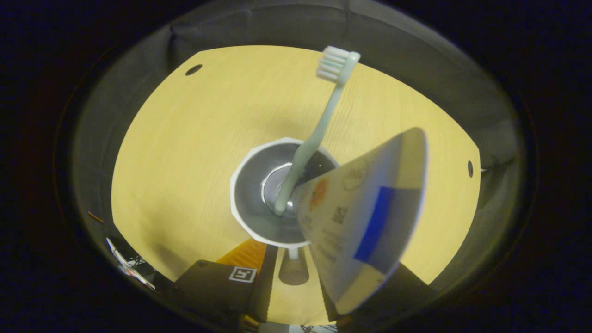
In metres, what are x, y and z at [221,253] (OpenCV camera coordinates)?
(-0.136, 0.170, 0.200)

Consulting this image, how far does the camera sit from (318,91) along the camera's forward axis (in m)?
0.24

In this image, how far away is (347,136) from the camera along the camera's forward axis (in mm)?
235

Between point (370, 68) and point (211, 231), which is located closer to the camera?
point (211, 231)

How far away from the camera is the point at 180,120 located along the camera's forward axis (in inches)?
9.33

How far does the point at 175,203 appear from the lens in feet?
0.69

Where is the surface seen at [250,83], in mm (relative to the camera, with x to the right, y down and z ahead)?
(-96, -207, 245)

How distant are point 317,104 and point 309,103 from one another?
0.54 inches

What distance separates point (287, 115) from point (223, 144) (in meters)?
0.13

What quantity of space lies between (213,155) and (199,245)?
0.647 feet

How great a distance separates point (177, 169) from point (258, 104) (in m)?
0.22

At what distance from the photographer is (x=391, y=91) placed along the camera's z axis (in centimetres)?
25.4

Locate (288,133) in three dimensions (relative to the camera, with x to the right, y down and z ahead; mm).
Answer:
(-13, -69, 234)

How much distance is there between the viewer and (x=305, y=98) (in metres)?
0.24

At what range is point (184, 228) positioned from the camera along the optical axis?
0.661 feet

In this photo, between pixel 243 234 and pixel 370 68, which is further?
pixel 370 68

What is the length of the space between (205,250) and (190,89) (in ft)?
1.38

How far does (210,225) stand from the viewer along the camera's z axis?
0.682ft

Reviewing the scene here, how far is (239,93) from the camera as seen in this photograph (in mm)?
241

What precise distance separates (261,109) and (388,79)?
0.34 m
